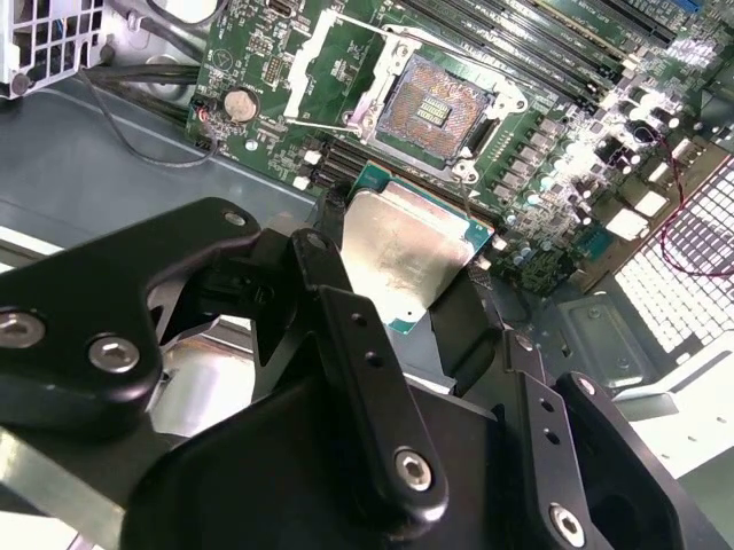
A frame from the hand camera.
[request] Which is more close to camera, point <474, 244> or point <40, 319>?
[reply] point <40, 319>
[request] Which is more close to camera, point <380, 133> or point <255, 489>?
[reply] point <255, 489>
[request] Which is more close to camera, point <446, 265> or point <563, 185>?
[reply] point <446, 265>
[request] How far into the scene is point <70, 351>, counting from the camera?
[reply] 0.060 m
